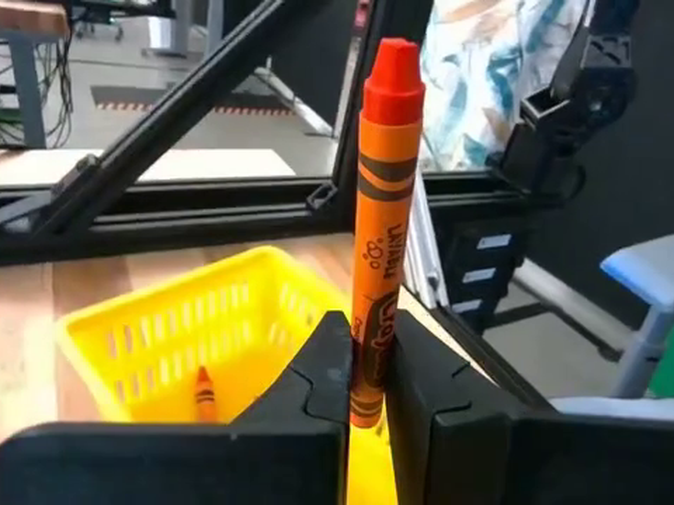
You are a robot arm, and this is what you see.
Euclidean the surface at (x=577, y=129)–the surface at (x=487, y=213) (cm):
11.8
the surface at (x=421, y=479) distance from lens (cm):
6.4
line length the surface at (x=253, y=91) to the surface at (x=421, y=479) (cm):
397.9
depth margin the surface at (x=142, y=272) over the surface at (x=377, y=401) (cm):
20.0
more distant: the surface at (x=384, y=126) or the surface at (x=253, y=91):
surface at (x=253, y=91)
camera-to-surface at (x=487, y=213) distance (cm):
46.6
